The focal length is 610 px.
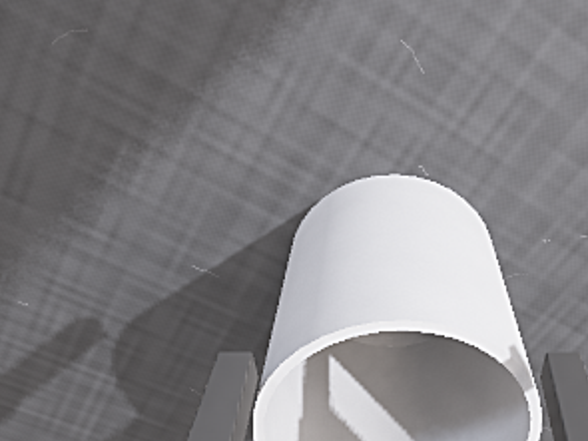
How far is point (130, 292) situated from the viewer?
0.250m

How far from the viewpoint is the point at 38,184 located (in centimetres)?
23.2

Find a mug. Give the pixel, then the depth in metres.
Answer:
(393, 390), 0.223 metres

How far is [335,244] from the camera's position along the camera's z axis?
18.3 centimetres

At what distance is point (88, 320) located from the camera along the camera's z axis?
25.9 centimetres

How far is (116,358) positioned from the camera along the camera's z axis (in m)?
0.268

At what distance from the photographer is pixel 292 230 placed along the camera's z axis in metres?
0.228
